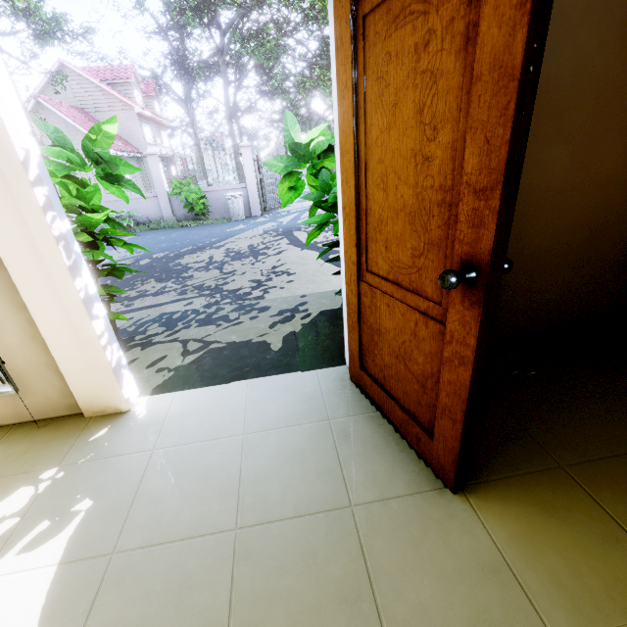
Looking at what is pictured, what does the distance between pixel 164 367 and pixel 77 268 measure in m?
1.03

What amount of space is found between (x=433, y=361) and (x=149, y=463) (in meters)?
1.54

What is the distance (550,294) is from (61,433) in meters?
3.35

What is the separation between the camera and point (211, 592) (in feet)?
3.73

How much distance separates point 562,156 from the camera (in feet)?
5.95

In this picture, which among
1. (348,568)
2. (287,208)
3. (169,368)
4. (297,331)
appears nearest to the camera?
(348,568)

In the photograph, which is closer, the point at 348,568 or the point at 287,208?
the point at 348,568

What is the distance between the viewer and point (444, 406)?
4.25ft

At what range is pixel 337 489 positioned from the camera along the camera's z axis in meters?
1.45

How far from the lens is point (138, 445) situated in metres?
1.79

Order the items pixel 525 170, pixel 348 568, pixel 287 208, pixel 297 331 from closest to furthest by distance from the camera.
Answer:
pixel 348 568, pixel 525 170, pixel 297 331, pixel 287 208

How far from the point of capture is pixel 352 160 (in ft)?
4.87

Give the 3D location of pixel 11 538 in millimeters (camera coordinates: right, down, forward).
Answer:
(-1326, 986, 1375)

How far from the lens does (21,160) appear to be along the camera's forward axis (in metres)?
1.43

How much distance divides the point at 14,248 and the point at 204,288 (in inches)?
143

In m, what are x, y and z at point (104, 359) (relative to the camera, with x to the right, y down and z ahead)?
(-1.26, 0.28, 1.89)

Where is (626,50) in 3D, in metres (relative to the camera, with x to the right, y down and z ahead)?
(1.63, -1.37, 1.63)

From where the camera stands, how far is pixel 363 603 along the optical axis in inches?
42.1

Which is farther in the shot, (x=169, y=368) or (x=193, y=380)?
(x=169, y=368)

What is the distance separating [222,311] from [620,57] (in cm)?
379

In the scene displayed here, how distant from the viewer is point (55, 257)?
1.62m

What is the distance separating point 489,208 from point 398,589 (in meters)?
1.30

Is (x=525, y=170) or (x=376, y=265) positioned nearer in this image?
(x=376, y=265)
